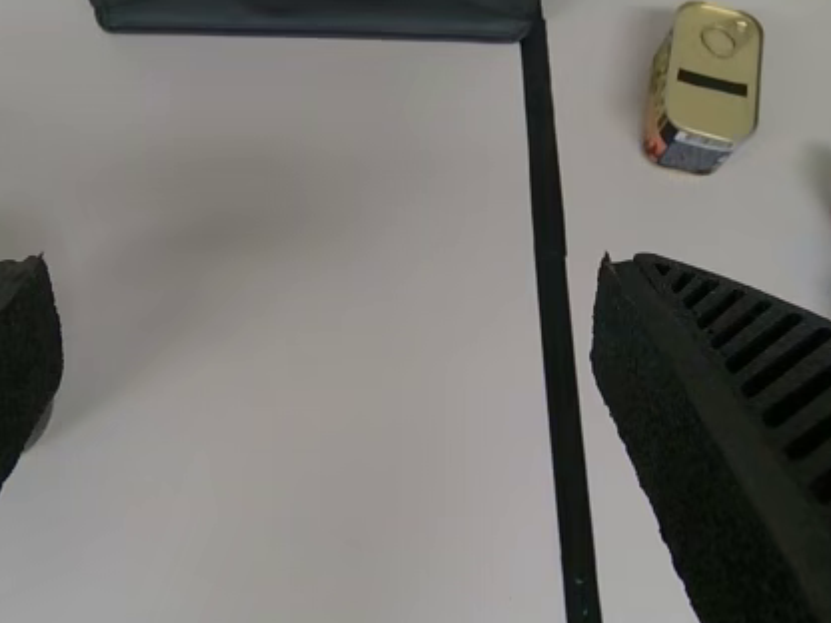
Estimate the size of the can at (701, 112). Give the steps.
Actual span ≈ 10.9 cm
Opposite edges: (694, 173), (715, 4)
Span in the image = √((715 - 694)² + (173 - 4)²) = 170 px
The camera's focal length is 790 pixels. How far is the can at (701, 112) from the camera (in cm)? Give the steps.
Distance = focal length × actual span / span in the image = 790 × 10.9 / 170 = 50.7 cm
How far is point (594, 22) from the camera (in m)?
0.546
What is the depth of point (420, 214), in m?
0.482
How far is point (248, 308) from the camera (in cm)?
45.5
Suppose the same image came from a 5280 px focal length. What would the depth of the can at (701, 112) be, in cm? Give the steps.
Distance = focal length × actual span / span in the image = 5280 × 10.9 / 170 = 338.5 cm
